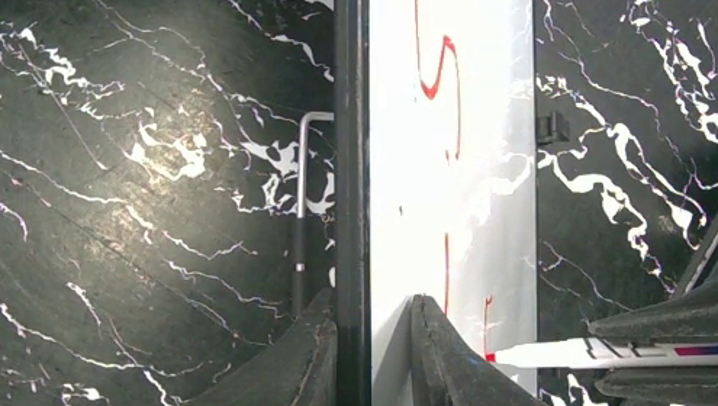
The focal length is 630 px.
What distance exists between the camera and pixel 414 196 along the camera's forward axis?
149mm

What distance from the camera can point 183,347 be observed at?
0.344 meters

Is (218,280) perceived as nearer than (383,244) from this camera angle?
No

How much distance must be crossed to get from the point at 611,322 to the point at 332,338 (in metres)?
0.115

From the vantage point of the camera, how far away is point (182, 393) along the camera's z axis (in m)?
0.084

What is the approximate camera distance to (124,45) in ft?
1.140

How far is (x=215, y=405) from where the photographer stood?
80 mm

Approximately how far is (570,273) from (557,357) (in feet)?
0.724

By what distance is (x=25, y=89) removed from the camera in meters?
0.333

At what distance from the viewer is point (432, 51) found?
0.563ft

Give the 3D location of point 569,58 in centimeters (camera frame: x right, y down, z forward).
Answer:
(14.4, -9.8, 42.5)

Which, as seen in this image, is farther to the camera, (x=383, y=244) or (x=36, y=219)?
(x=36, y=219)

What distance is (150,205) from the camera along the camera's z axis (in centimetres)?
34.5

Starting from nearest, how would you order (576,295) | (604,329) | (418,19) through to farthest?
1. (418,19)
2. (604,329)
3. (576,295)

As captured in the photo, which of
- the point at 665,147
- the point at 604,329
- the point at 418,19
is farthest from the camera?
the point at 665,147

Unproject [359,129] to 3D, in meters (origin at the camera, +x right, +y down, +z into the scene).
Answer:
(0.000, -0.014, 0.118)

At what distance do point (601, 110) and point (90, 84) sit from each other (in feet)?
1.058

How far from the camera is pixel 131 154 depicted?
0.344m

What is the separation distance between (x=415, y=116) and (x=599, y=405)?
1.106ft

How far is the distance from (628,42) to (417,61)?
1.125ft

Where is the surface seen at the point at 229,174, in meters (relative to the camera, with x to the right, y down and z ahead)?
(-0.072, -0.016, 0.358)

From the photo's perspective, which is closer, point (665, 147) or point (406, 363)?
point (406, 363)

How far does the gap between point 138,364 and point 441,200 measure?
0.760ft
